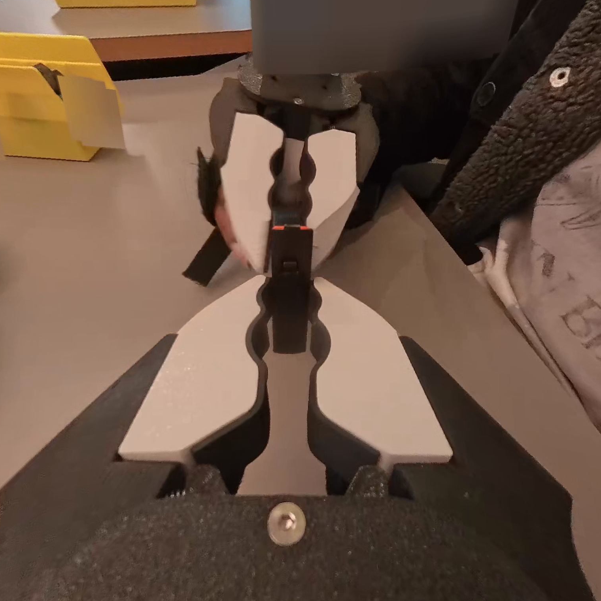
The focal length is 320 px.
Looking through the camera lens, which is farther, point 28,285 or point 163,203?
point 163,203

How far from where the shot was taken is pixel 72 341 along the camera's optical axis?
0.784 ft

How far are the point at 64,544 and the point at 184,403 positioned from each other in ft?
0.096

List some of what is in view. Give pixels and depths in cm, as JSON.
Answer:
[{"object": "black battery", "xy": [288, 294], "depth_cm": 12.5}]

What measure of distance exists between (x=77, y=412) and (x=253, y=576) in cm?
22.0

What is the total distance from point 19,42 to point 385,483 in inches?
22.69

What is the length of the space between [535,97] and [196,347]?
304 millimetres

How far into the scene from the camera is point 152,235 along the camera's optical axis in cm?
31.6

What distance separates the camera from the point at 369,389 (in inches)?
3.05

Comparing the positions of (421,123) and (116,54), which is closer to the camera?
(421,123)

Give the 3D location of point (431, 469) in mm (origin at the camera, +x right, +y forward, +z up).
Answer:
(25, 62, -33)

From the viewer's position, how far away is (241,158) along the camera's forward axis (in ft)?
0.509

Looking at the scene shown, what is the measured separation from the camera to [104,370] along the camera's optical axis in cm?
22.5

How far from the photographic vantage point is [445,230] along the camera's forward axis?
34.0cm

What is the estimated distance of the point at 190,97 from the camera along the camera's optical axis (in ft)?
1.705

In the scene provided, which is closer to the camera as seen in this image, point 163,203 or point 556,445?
point 556,445

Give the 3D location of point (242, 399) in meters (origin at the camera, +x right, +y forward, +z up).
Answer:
(-0.014, 0.073, -0.023)

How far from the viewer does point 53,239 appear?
306 millimetres
